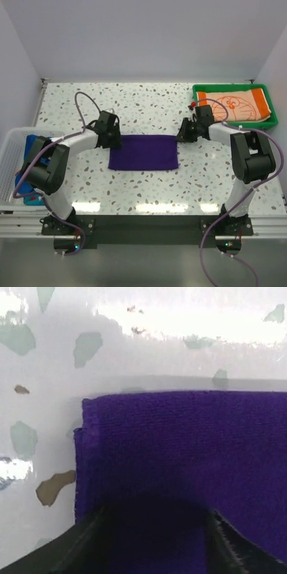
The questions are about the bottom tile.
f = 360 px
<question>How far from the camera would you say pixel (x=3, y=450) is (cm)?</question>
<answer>14.4 cm.</answer>
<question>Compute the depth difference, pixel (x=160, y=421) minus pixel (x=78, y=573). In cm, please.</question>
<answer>4.1 cm.</answer>
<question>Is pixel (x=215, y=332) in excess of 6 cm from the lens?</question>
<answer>Yes.</answer>
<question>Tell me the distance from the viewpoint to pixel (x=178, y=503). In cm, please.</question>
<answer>14.6 cm.</answer>
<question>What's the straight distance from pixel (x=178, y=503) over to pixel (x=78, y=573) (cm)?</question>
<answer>5.9 cm.</answer>
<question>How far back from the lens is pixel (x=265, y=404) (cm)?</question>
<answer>14.5 cm.</answer>
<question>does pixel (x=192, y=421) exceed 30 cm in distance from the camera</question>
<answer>No.</answer>
